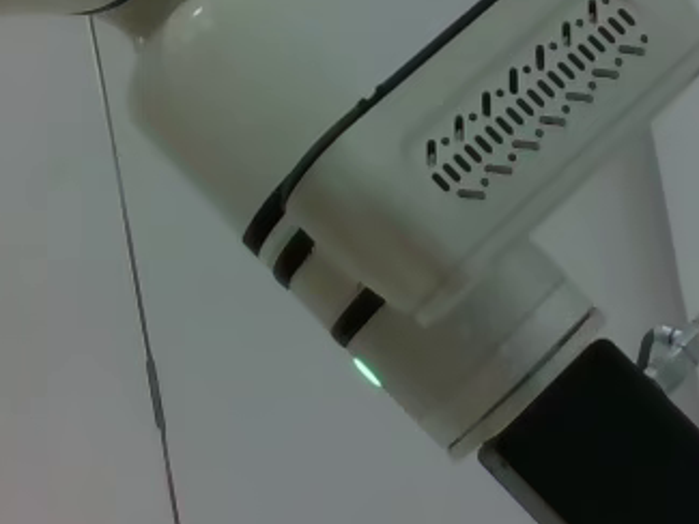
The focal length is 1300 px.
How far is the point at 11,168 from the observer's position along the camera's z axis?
2.664 ft

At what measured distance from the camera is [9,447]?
79.9 centimetres

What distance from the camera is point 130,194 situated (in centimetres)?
82.8

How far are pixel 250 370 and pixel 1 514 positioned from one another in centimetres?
17.5

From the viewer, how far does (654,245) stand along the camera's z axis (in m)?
0.897

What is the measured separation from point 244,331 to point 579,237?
0.779 ft

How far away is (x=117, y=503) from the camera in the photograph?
31.94 inches

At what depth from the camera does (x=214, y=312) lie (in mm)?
835

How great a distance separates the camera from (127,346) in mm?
821

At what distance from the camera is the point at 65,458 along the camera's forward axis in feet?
2.646

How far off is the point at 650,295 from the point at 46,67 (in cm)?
43.1

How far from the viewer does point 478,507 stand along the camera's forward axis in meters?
0.867

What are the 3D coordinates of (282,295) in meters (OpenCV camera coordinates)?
(-0.043, 0.022, 0.846)

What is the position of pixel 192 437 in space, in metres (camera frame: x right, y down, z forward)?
(-0.099, 0.111, 0.826)

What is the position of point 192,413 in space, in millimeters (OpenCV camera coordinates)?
(-100, 96, 828)
